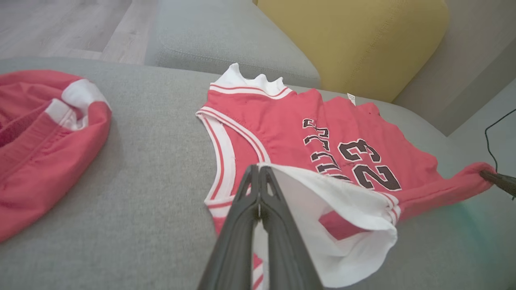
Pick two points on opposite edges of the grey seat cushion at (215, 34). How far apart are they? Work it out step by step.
True size: about 49.2 cm
Edge pixels: (154, 26), (295, 45)
Size in pixels = sqrt((295 - 154)^2 + (45 - 26)^2) = 142 px
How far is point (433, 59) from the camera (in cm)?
67.8
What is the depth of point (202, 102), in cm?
29.4
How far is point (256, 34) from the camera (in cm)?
67.1
